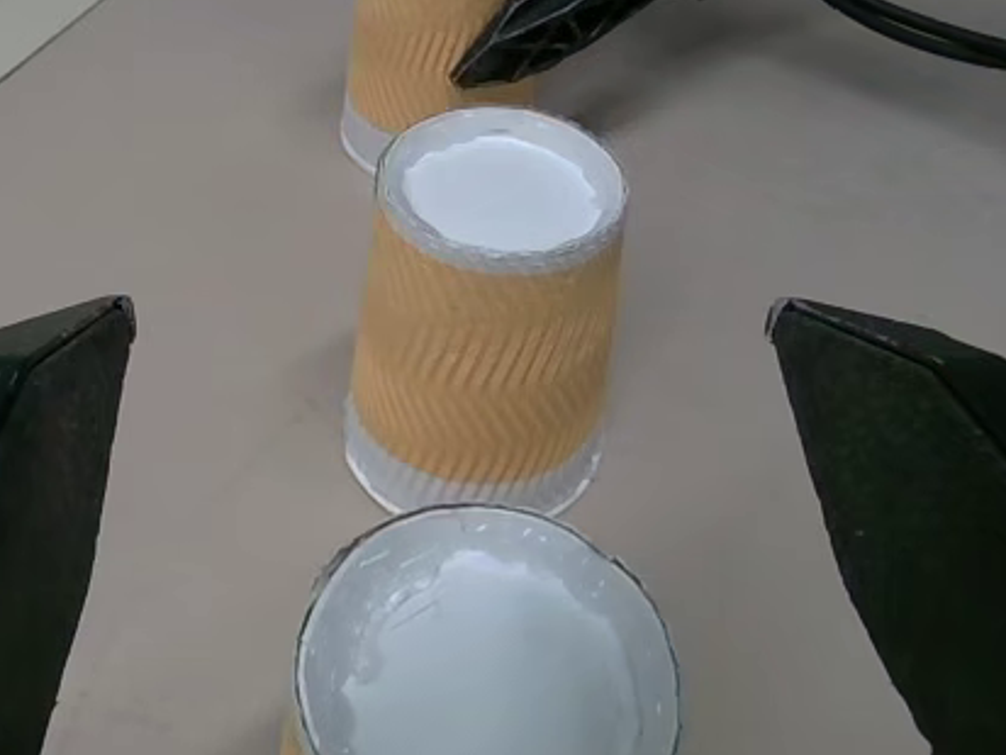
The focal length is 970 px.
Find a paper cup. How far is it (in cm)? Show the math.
Position in the image: (483, 668)
Edge pixels: (293, 678), (678, 678)
Span in the image = 678 - 293 = 385 px
Real span: about 5.4 cm
Distance from the camera = focal length * real span / span in the image = 970 * 5.4 / 385 = 13.6 cm
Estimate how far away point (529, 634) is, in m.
0.140
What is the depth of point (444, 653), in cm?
13.8
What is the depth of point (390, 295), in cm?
21.5
